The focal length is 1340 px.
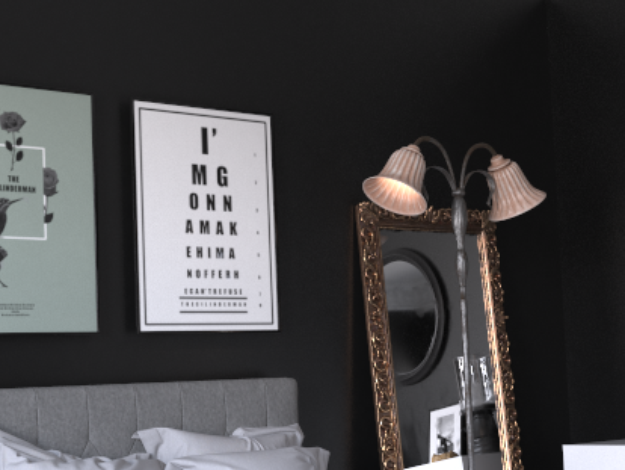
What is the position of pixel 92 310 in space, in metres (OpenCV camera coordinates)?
(-0.96, 0.33, 5.93)

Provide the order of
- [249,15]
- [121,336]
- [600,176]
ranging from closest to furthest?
[121,336] < [249,15] < [600,176]

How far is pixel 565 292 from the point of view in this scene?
25.7 ft

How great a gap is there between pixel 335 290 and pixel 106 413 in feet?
4.99

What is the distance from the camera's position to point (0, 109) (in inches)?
228

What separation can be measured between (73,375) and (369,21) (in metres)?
2.54

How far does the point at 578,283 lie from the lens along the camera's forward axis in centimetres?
775

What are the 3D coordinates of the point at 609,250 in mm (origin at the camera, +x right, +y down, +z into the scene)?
(1701, 86, 7577)

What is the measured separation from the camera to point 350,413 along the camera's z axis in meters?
6.79

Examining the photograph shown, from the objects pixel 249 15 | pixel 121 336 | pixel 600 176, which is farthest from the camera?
pixel 600 176

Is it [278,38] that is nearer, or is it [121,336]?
[121,336]

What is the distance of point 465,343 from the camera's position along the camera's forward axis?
6.40m

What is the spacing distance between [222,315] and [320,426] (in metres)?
0.81

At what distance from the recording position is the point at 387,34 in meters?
7.23

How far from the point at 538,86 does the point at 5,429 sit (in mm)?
3921

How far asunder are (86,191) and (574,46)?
3.28 meters

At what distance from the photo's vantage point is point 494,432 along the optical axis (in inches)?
284

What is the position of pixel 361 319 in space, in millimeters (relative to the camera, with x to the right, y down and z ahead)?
(255, 437, 6899)

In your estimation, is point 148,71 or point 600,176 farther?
point 600,176

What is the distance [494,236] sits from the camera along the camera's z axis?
7477 millimetres

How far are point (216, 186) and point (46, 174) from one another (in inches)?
34.2

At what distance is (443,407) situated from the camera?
701 centimetres
